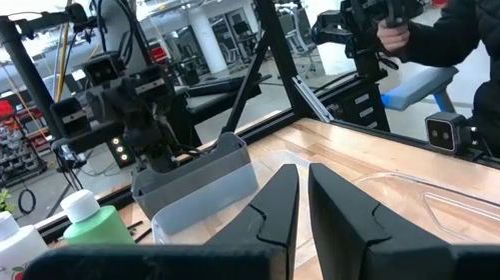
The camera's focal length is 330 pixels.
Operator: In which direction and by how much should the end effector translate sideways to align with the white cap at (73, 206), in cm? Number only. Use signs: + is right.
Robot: -26.0
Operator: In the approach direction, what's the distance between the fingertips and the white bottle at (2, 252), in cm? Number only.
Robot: 19.6
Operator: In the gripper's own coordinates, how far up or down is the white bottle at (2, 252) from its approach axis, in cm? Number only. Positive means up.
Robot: -21.5
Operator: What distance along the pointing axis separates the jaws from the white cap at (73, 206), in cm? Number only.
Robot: 24.2
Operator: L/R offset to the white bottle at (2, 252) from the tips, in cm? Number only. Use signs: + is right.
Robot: -32.1
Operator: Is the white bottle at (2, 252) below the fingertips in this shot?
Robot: yes
